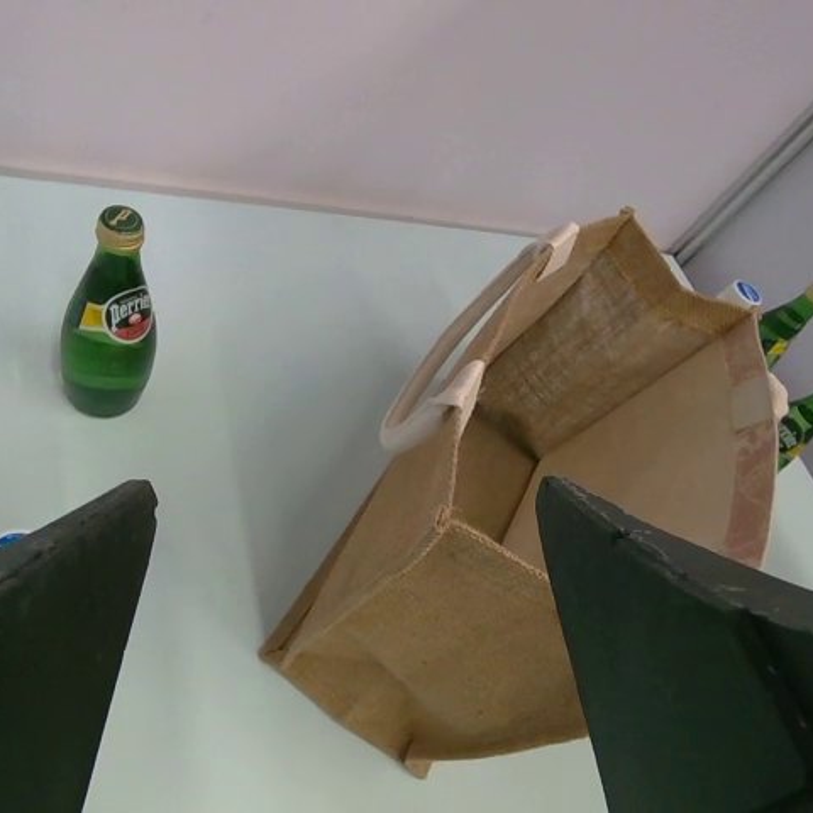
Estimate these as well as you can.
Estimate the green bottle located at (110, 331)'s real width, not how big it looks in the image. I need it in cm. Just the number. 5.5
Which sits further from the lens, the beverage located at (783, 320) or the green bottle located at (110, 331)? beverage
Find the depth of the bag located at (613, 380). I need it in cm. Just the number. 55.5
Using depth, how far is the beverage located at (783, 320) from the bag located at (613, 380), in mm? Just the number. 325
